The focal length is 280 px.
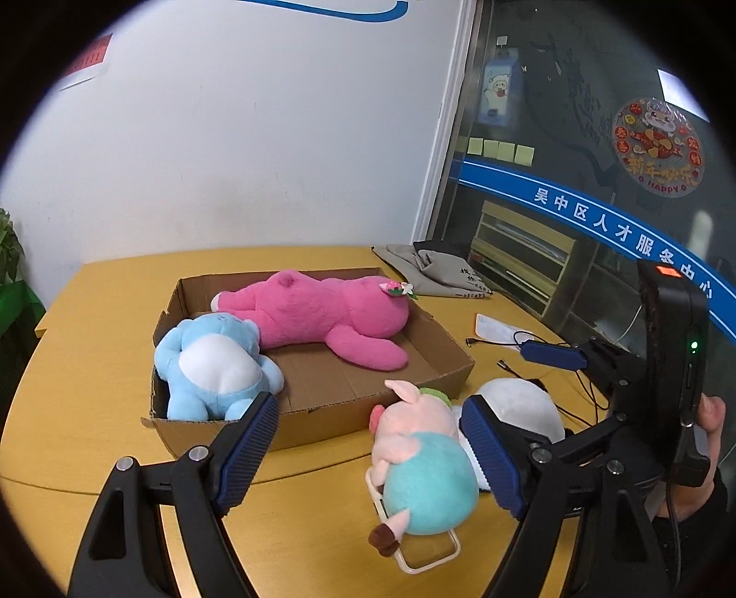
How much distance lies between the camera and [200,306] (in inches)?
18.98

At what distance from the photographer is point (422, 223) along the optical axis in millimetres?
1113

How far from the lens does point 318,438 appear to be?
12.77 inches

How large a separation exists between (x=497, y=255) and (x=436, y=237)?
30.2 cm

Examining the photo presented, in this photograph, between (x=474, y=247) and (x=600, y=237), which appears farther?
(x=474, y=247)

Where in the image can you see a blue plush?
[212, 368]

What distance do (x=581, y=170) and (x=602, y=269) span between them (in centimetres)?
30.5

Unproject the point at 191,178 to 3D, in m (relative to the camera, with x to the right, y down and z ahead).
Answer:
(-0.527, -0.413, 0.645)

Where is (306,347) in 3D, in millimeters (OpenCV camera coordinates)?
(-106, 53, 475)

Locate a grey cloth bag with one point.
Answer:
[442, 272]

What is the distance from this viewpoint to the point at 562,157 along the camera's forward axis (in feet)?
2.046

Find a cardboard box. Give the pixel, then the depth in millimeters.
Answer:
[322, 416], 294 millimeters

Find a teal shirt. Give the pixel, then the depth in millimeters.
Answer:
(423, 456), 230 millimeters

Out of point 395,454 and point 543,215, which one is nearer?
point 395,454

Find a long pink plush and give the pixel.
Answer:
(322, 313)

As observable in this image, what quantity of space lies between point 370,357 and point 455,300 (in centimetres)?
43.4

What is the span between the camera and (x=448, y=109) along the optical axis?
0.850m

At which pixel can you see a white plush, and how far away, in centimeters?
(525,405), 29.1 centimeters

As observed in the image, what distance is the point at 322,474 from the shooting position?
0.295 m

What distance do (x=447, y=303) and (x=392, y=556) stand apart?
640 mm

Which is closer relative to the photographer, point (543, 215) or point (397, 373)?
point (397, 373)

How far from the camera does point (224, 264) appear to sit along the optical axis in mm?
716

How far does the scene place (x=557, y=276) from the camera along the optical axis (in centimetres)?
74.1
